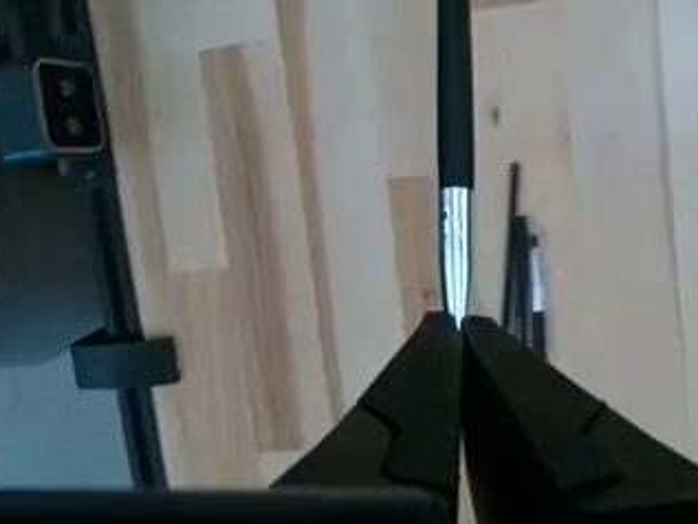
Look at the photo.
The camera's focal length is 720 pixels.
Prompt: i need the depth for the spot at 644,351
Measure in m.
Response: 0.340m

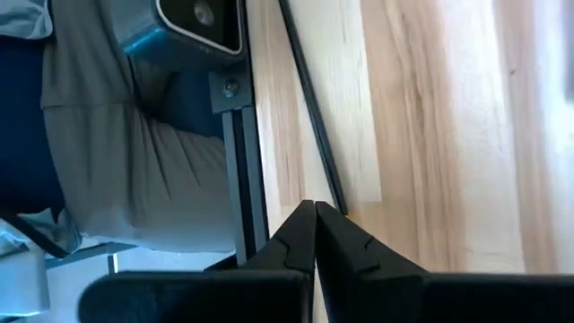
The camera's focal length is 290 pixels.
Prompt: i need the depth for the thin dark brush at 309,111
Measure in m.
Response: 0.125m

